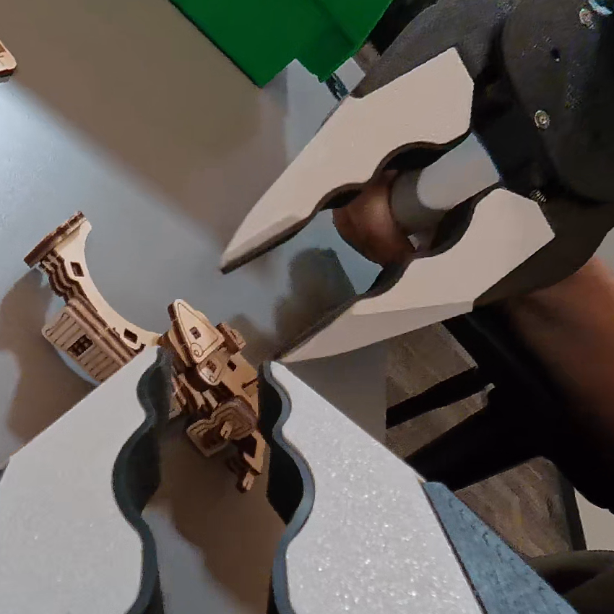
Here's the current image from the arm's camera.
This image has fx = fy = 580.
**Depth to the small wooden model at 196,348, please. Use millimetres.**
Approximately 160mm.

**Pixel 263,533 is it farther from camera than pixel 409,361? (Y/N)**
N

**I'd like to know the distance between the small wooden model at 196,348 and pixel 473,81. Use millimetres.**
Around 124mm.

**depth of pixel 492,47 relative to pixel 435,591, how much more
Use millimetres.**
By about 143mm.

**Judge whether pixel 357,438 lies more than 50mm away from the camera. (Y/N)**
Y

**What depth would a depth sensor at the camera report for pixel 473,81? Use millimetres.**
Approximately 210mm.

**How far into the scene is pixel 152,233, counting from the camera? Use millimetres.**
Around 214mm.

